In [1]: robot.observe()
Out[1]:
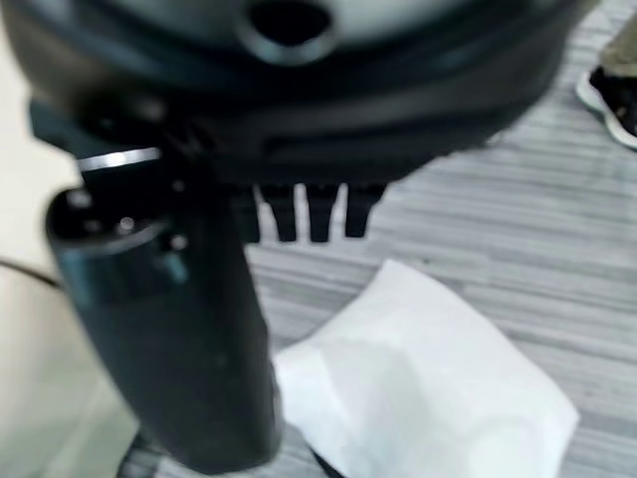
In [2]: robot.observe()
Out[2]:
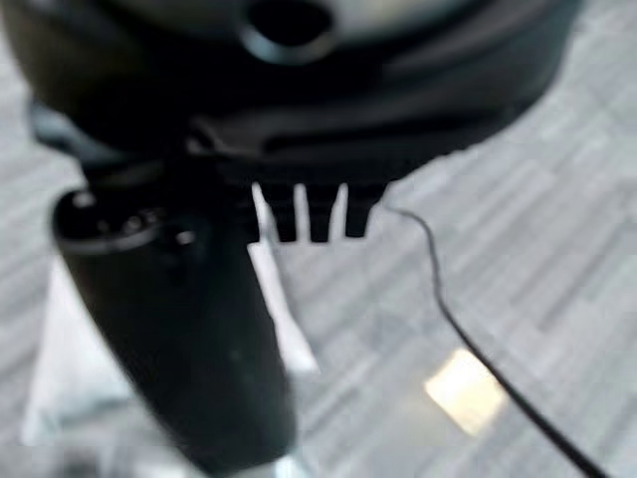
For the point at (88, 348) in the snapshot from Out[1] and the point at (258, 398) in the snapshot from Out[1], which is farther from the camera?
point at (88, 348) in the snapshot from Out[1]
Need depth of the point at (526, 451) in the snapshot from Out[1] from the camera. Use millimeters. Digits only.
408
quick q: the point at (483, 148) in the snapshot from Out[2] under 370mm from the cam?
No.
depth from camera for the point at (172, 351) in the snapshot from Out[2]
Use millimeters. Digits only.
74
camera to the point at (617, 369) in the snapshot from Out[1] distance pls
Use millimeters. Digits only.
540
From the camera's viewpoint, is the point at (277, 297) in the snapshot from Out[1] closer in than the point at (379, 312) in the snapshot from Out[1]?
No.
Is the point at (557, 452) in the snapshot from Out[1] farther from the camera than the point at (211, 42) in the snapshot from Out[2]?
Yes.
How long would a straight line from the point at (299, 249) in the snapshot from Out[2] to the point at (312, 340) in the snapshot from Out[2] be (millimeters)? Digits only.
208
